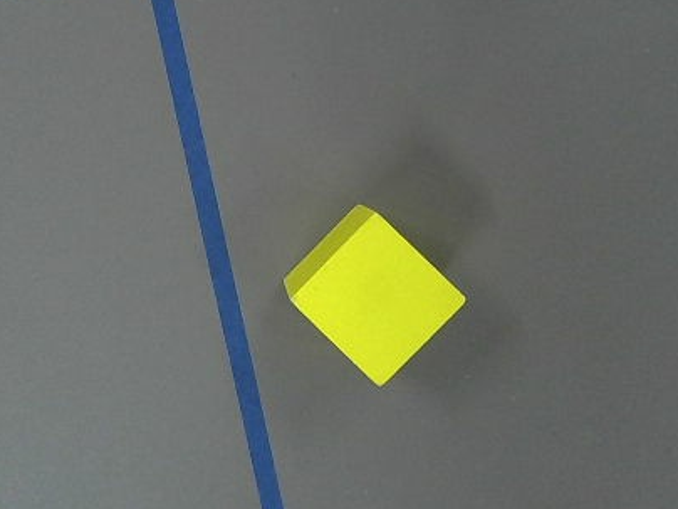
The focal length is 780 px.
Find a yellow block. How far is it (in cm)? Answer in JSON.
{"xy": [365, 284], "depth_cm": 31.1}
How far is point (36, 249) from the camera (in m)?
0.361
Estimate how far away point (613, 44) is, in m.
0.349
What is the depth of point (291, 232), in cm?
35.8
